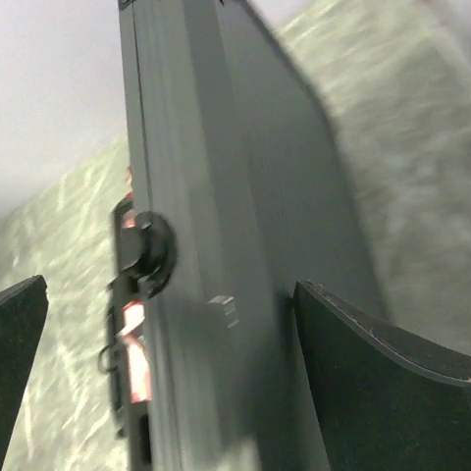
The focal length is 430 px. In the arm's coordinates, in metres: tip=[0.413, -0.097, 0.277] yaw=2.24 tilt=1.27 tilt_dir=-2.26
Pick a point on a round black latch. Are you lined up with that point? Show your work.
Round black latch: pixel (146, 239)
Where the gripper would land if lowered vertically: (167, 286)
Error right in the picture ≈ 0.006 m, ignoring height (the point only appears left of the landing spot because of the viewpoint)
Error up in the picture ≈ 0.011 m
Picture right, in the arm's axes = (cos(yaw), sin(yaw)) = (cos(2.24), sin(2.24)) = (-0.620, 0.784)
Picture up, in the arm's axes = (-sin(yaw), cos(yaw)) = (-0.784, -0.620)
Move = error right × picture right + error up × picture up = 0.006 × (-0.620, 0.784) + 0.011 × (-0.784, -0.620) = (-0.012, -0.002) m
New position = tip + move = (0.413, -0.097) + (-0.012, -0.002) = (0.401, -0.099) m
Length of the move = √((-0.012)² + (-0.002)²) = 0.012 m
Lined up (within 0.02 m)? 0.012 < 0.02, so yes
